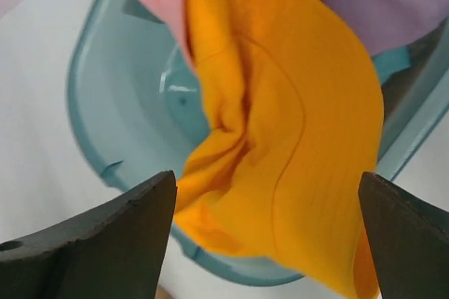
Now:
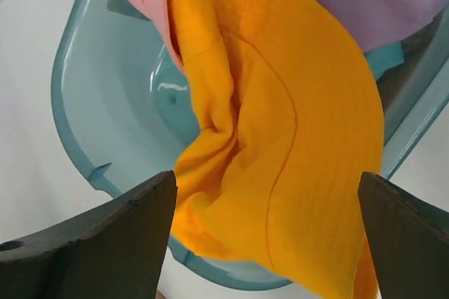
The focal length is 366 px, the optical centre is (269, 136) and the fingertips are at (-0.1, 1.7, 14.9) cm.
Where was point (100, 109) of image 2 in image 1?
[113, 109]
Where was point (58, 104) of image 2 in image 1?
[72, 104]
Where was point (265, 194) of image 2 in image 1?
[270, 188]
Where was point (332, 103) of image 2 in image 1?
[341, 104]
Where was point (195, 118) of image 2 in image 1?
[205, 119]
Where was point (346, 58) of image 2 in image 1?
[353, 61]
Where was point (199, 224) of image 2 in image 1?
[212, 222]
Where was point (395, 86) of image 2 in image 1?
[400, 89]
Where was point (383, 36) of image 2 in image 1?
[390, 41]
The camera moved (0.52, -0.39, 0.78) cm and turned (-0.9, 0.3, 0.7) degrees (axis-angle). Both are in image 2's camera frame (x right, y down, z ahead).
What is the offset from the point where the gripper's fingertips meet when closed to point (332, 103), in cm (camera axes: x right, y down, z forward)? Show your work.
In image 1: (341, 104)
Lens distortion: small
Corrected for the turn = (341, 104) rotated by (0.9, -0.3, -0.7) degrees = (339, 97)
Shift in x = 339 - 332 = 7 px, too small to triangulate
Depth by eye: about 19.4 cm
Right of the camera = (x - centre x) * depth / focal length = (332 - 269) * 19.4 / 366 = 3.3 cm
Down from the camera = (y - centre y) * depth / focal length = (103 - 136) * 19.4 / 366 = -1.7 cm
From the fingertips = (right, down, depth) - fingertips = (3.3, -1.7, 19.4) - (-0.1, 1.7, 14.9) = (3.4, -3.4, 4.5) cm
Between the fingers? no
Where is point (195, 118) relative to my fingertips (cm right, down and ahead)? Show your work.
In image 1: (205, 119)
Lens distortion: small
Corrected for the turn = (205, 119) rotated by (0.9, -0.3, -0.7) degrees = (203, 114)
Shift in x = 203 - 195 = 8 px, too small to triangulate
Depth by eye: about 33.5 cm
Right of the camera = (x - centre x) * depth / focal length = (195 - 269) * 33.5 / 366 = -6.8 cm
Down from the camera = (y - centre y) * depth / focal length = (118 - 136) * 33.5 / 366 = -1.6 cm
From the fingertips = (right, down, depth) - fingertips = (-6.8, -1.6, 33.5) - (-0.1, 1.7, 14.9) = (-6.7, -3.3, 18.6) cm
Between the fingers? no
